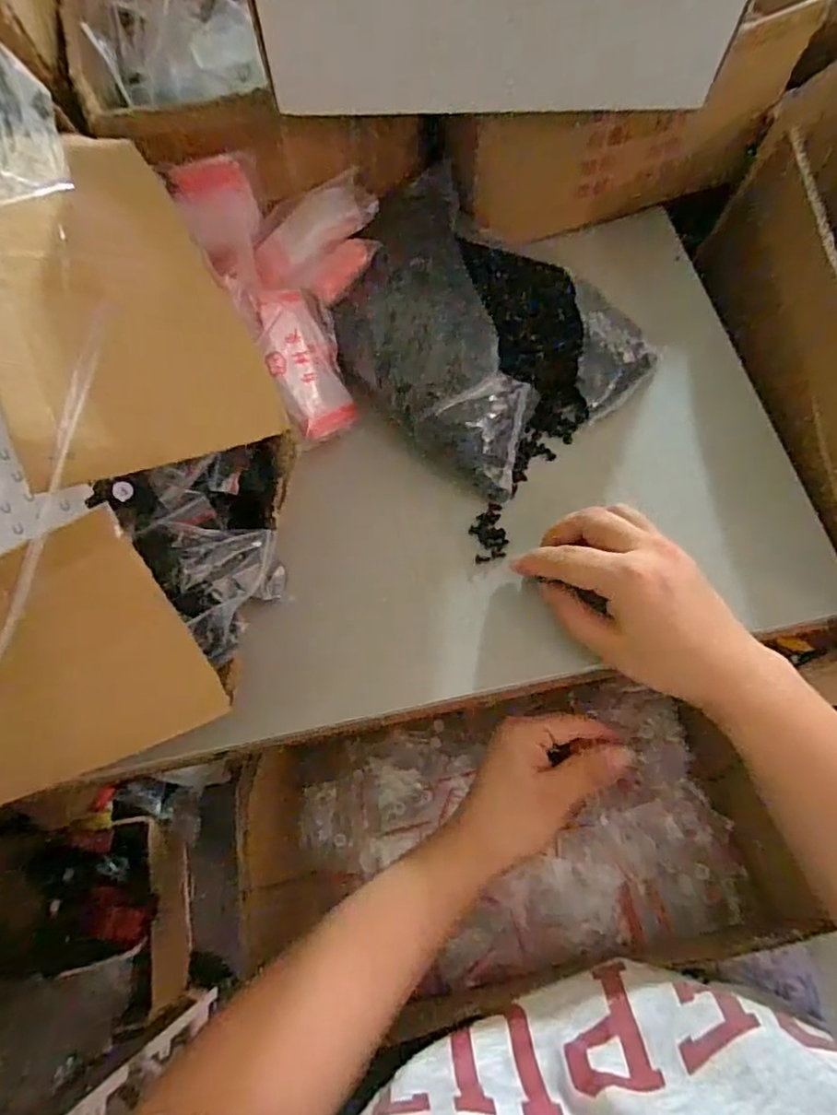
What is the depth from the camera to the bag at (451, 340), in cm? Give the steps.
Edges: (380, 200), (624, 403)
True size parallel to the image plane ≈ 21.5 cm
Apparent size = √((624 − 380)² + (403 − 200)²) = 317 px
Focal length ≈ 610 px
Depth = focal length × true size / apparent size = 610 × 21.5 / 317 = 41.4 cm
